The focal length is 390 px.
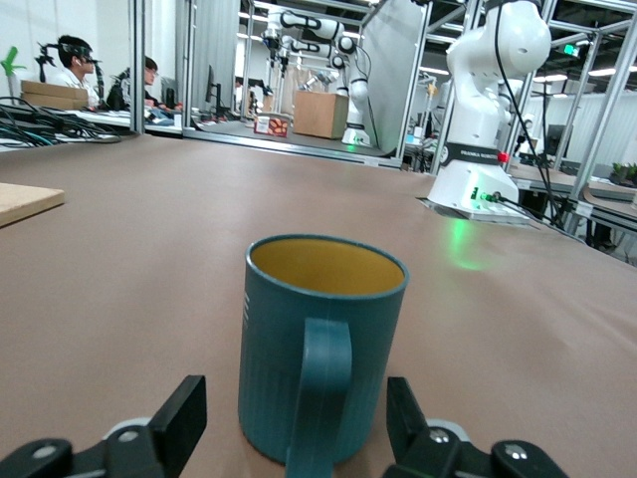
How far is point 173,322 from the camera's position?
0.291m

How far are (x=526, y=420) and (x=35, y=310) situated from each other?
34.6cm

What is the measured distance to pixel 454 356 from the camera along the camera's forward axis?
29.9cm

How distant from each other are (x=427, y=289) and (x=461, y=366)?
0.141 metres

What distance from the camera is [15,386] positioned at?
21.0 cm

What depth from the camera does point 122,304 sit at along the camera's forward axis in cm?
30.6

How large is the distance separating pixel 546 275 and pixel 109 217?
23.24 inches

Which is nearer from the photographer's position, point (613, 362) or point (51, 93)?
point (613, 362)

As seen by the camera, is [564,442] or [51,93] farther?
[51,93]

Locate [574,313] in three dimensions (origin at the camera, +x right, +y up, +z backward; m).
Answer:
(0.272, -0.075, -0.410)

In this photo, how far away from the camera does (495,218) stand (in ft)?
2.728

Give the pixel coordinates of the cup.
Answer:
[320, 346]

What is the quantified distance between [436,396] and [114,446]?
7.91 inches

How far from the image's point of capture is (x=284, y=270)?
22.1 cm

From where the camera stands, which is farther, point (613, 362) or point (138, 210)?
point (138, 210)

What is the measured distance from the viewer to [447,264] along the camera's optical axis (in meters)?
0.506

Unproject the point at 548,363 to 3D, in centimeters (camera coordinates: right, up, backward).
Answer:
(18.1, -9.6, -30.5)

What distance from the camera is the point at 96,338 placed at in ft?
0.853
